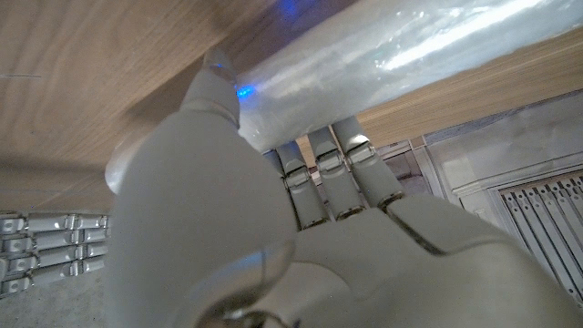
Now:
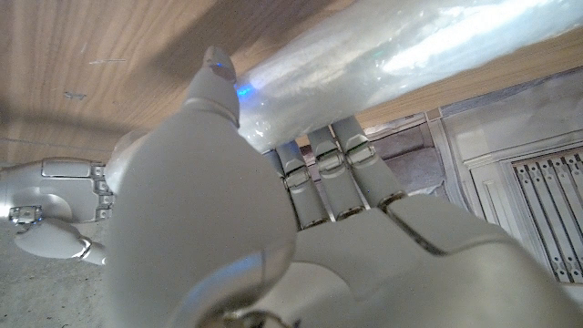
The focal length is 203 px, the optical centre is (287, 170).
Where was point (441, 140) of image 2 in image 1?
[428, 168]
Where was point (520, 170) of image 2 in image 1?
[508, 198]
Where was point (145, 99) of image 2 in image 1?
[82, 129]
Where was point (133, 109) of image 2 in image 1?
[65, 142]
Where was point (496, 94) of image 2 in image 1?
[475, 122]
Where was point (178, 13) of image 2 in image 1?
[122, 11]
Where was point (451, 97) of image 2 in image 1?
[435, 126]
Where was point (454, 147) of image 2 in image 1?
[441, 175]
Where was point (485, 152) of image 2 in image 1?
[472, 180]
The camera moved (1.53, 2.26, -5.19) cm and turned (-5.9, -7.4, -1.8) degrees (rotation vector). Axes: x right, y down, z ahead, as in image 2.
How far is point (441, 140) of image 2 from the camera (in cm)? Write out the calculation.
Same point in image 1: (428, 168)
Lens distortion: small
Corrected for the turn = (428, 168) rotated by (5.9, 7.4, 1.8) degrees = (472, 151)
Parallax in x = 472 − 441 = 31 px
Pixels from centre = 472 − 287 = 185 px
Depth = (focal length × move right − pixels from centre × move ahead) / parallax = (203 × 1.53 − 185 × (-5.19)) / 31 = (310.59 − (-960.15)) / 31 = 1270.74 / 31 = 41.0 cm
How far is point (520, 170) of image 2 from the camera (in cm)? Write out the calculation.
Same point in image 1: (508, 198)
Lens distortion: small
Corrected for the turn = (508, 198) rotated by (5.9, 7.4, 1.8) degrees = (571, 188)
Parallax in x = 571 − 520 = 51 px
Pixels from centre = 571 − 287 = 284 px
Depth = (focal length × move right − pixels from centre × move ahead) / parallax = (203 × 1.53 − 284 × (-5.19)) / 51 = (310.59 − (-1473.96)) / 51 = 1784.55 / 51 = 35.0 cm
